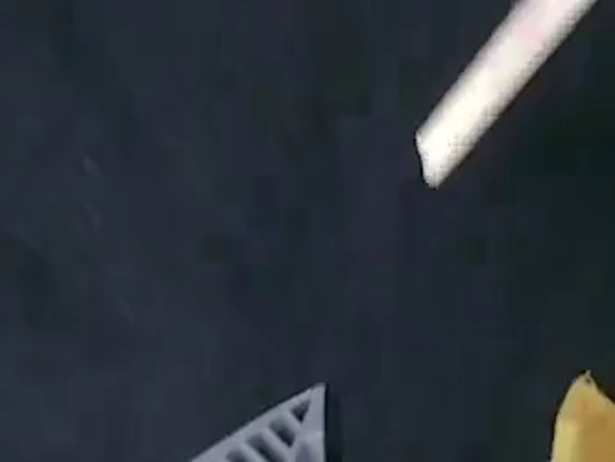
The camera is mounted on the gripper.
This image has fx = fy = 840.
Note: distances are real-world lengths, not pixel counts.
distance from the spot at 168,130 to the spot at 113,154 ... 14 mm
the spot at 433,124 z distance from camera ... 187 mm
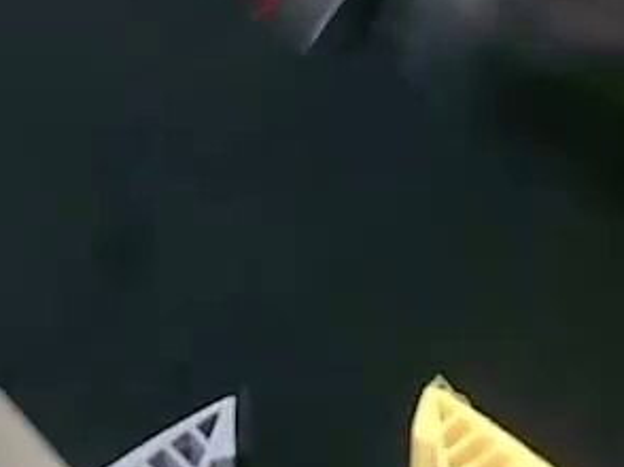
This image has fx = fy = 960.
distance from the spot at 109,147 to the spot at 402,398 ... 165 mm
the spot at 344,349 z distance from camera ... 380 mm
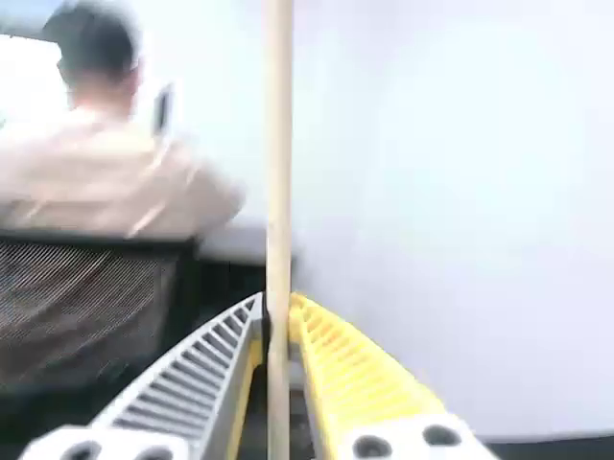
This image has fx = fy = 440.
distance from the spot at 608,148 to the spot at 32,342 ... 964 mm
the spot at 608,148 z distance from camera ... 717 mm
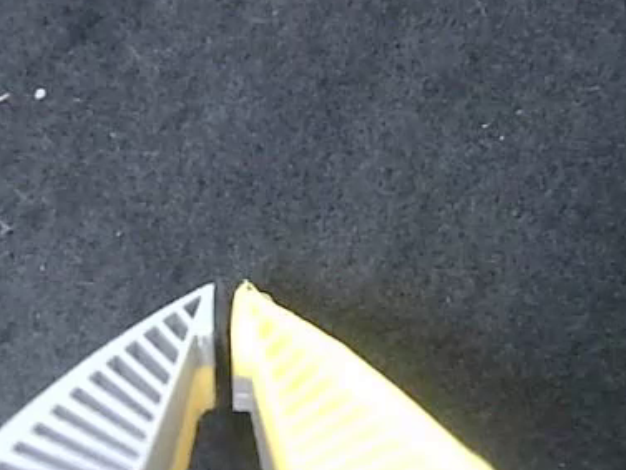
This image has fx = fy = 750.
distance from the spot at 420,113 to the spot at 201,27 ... 44 mm
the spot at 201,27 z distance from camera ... 138 mm
